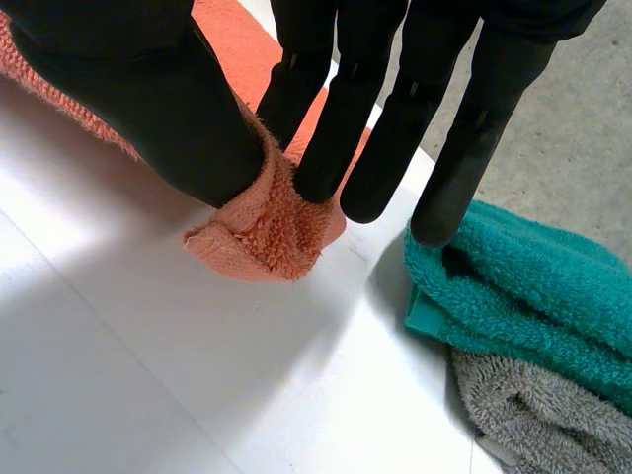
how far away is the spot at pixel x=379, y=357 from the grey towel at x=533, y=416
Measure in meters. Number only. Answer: 0.085
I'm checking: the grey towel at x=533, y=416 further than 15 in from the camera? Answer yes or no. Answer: no
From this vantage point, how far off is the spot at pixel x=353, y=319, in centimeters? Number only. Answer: 20.4
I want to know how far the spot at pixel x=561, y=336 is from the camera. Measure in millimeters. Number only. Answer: 177
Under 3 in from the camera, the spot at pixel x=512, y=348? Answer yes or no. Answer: no
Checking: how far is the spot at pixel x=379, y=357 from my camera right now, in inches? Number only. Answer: 7.7
